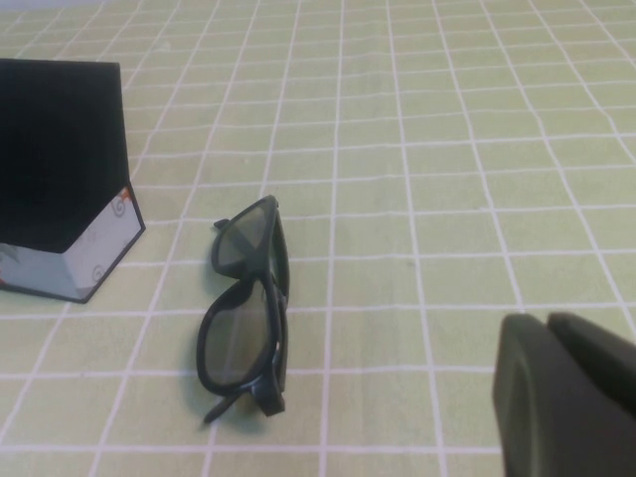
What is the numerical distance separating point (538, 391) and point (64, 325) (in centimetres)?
29.5

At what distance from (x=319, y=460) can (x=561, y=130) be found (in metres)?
0.290

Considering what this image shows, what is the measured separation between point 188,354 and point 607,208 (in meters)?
0.251

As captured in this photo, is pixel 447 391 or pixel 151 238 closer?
pixel 447 391

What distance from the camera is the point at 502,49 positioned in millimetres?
530

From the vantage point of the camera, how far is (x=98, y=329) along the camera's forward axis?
0.324 m

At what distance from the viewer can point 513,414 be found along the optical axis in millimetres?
107

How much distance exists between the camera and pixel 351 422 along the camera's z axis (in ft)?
0.874

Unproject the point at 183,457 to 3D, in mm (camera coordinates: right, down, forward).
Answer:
(-57, 89, 262)

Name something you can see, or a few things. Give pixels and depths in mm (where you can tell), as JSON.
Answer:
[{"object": "glasses", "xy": [246, 309]}, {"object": "case", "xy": [65, 169], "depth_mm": 363}]

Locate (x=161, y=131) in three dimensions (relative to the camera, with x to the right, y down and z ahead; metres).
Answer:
(-0.123, -0.095, 0.480)

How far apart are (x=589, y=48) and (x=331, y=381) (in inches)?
15.65

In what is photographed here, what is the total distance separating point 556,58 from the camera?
19.89 inches

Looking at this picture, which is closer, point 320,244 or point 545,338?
point 545,338

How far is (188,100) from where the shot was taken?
1.698ft

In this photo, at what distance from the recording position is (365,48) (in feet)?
1.852

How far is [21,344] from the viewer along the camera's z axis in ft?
1.052

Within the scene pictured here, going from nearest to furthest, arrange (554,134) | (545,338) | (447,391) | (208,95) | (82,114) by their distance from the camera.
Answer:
1. (545,338)
2. (447,391)
3. (82,114)
4. (554,134)
5. (208,95)
